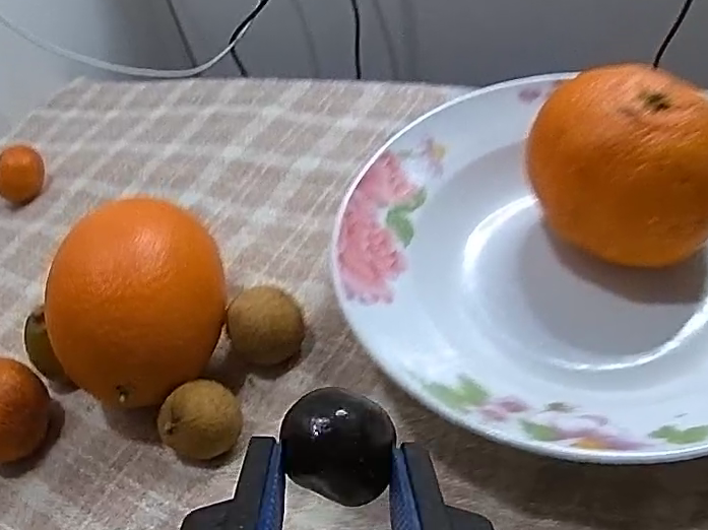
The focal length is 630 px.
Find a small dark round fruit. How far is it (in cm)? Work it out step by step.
Position in the image: (338, 441)
Endpoints: (319, 494), (358, 396)
Size in the image = √((358 − 319)² + (494 − 396)²) = 105 px
Real size ≈ 2.1 cm
Distance from the camera = focal length × real size / size in the image = 630 × 2.1 / 105 = 12.6 cm
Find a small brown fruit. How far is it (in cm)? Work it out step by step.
Position in the image: (198, 422)
Endpoints: (182, 386), (217, 456)
Size in the image = √((217 − 182)² + (456 − 386)²) = 78 px
Real size ≈ 2.4 cm
Distance from the camera = focal length × real size / size in the image = 630 × 2.4 / 78 = 19.4 cm
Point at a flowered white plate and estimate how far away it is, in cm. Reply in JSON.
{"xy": [548, 349], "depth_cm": 18.9}
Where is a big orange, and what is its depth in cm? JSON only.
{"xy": [632, 156], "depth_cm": 16.5}
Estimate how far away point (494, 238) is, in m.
0.226
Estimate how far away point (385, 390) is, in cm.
20.1
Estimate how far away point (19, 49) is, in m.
0.458
